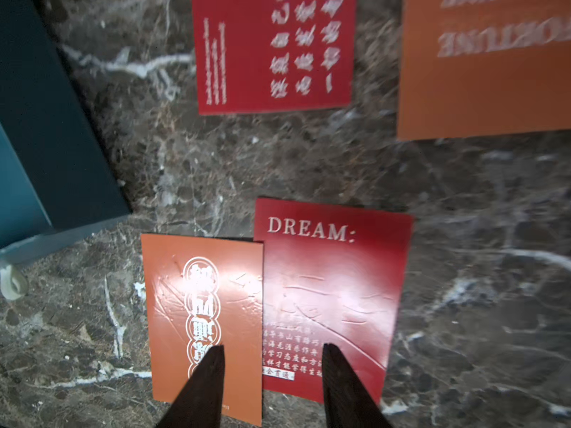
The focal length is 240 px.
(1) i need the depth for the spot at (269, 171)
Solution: It's roughly 6.3 inches from the lens.
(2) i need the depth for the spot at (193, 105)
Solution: It's roughly 6.4 inches from the lens.
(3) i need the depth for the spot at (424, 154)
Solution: It's roughly 5.8 inches from the lens.
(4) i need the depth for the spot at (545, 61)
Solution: It's roughly 5.3 inches from the lens.
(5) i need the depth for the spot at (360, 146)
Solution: It's roughly 6.0 inches from the lens.
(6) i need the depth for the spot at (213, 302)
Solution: It's roughly 7.1 inches from the lens.
